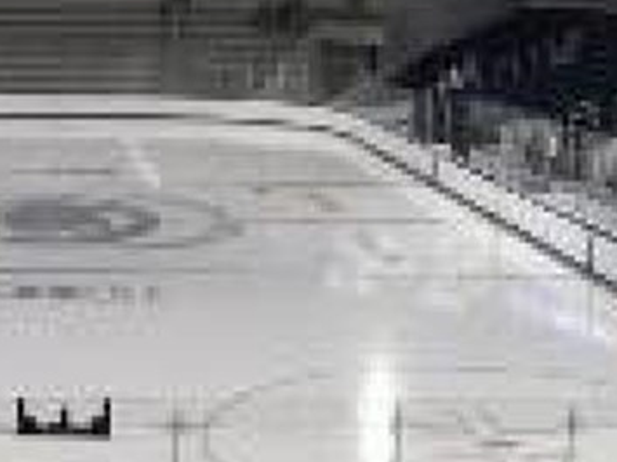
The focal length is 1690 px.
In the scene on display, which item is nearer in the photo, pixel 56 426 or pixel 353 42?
pixel 56 426

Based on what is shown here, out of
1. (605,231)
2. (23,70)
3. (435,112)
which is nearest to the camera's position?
(605,231)

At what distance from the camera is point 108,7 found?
37867mm

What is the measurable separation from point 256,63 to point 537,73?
5.88m

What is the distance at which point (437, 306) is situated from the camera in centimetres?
1717

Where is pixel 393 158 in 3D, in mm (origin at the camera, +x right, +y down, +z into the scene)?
(1365, -1182, 28018)

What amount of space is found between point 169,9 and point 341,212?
1580 centimetres

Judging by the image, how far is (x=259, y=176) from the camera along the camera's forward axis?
88.1 feet

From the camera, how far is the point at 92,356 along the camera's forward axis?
1427cm

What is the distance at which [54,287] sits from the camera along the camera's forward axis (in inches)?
680

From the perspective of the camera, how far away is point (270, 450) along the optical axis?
38.6 ft

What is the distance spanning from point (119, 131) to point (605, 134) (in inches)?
498

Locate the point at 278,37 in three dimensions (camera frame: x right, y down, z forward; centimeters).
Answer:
(-65, -428, 3752)

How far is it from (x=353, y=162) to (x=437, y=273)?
32.5 feet

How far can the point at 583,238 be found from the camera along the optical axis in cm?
1937

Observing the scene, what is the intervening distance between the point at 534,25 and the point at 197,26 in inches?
294

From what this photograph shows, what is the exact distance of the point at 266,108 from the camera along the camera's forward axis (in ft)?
108

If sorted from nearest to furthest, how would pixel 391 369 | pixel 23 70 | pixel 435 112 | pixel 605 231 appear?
pixel 391 369 → pixel 605 231 → pixel 435 112 → pixel 23 70

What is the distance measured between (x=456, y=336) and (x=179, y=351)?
8.73 feet

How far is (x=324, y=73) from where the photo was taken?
3256cm

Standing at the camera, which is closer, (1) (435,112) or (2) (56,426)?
(2) (56,426)

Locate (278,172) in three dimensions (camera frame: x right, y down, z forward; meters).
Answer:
(-0.48, -0.93, 27.30)

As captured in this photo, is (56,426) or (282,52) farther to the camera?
(282,52)
